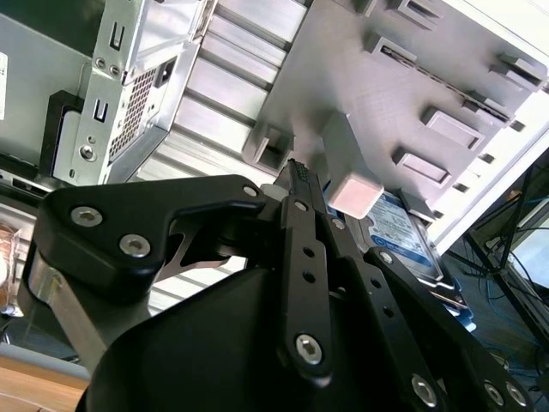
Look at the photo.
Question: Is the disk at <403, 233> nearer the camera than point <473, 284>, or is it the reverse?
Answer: The disk at <403, 233>

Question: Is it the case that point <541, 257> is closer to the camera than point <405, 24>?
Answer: No

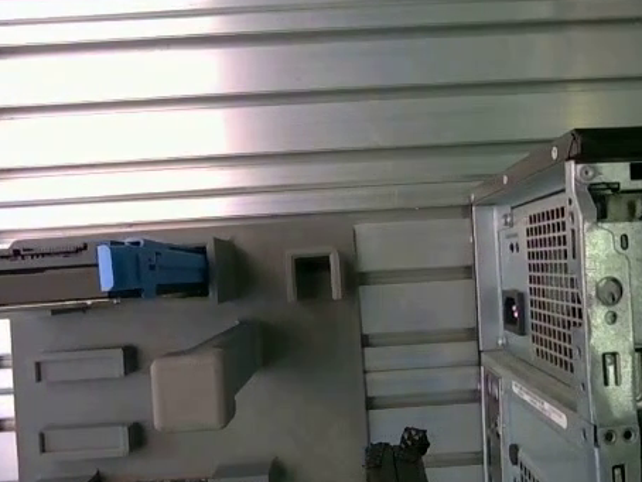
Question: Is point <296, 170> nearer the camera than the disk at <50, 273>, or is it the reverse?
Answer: The disk at <50, 273>

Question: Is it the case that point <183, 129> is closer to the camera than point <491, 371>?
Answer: No

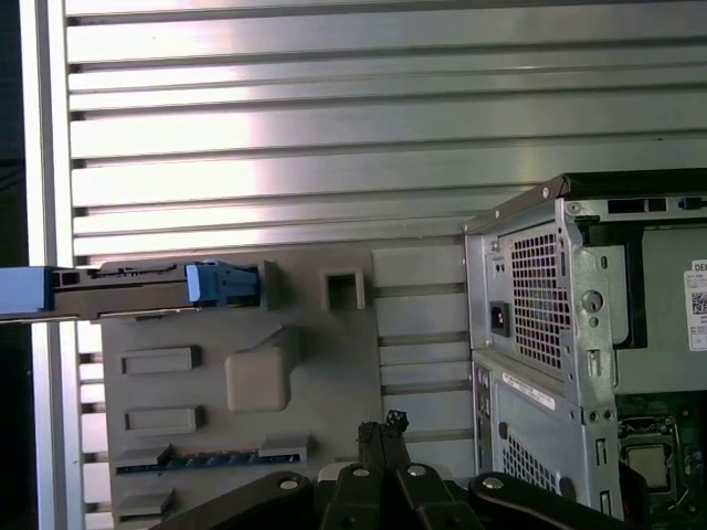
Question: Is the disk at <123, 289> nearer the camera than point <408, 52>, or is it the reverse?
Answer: The disk at <123, 289>

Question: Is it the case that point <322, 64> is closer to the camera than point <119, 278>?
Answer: No

